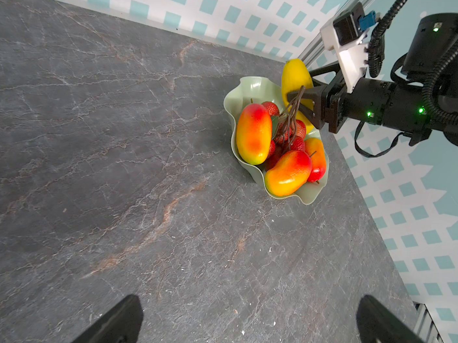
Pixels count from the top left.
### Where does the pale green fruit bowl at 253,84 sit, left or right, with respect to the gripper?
Right.

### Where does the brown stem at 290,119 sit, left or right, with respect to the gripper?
Right.

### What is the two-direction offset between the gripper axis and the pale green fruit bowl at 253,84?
It's 1.4 centimeters right and 6.4 centimeters up in the gripper's frame.

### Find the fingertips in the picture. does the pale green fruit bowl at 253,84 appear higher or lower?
In the picture, the pale green fruit bowl at 253,84 appears higher than the fingertips.

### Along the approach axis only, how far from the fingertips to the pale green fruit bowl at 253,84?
About 35.7 centimeters, forward only.

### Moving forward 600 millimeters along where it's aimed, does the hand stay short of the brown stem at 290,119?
No

